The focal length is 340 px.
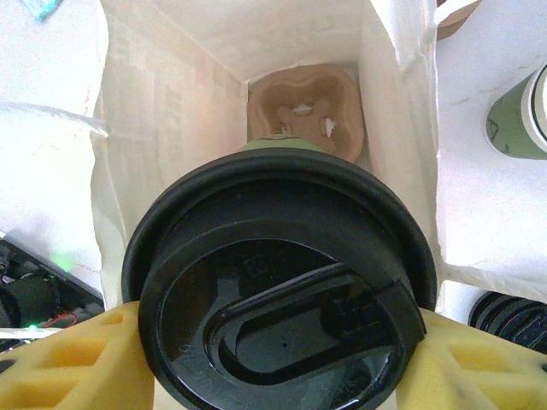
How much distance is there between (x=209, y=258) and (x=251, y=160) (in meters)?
0.03

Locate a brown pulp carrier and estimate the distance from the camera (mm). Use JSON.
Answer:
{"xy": [302, 106], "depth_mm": 350}

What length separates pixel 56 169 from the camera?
432 millimetres

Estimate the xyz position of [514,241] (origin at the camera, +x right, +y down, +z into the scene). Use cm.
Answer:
(24.7, 3.7, 33.8)

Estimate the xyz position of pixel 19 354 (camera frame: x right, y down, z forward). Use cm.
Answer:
(-5.0, 3.0, 6.6)

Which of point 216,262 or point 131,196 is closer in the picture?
point 216,262

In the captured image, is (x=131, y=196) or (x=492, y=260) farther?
(x=492, y=260)

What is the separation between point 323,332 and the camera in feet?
0.26

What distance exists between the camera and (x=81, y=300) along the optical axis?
0.43m

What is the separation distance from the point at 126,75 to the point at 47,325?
0.41 m

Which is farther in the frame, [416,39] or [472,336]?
[416,39]

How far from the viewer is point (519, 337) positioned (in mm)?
317

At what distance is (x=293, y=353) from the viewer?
0.08 metres

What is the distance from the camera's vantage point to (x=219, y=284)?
0.08m

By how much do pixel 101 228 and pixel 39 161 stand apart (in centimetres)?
37.8

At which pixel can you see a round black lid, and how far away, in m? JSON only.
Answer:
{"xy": [277, 290], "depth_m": 0.075}

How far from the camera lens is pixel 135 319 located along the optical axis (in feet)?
0.27

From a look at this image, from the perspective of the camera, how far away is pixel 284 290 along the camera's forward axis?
74 mm

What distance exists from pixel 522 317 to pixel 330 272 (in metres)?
0.34
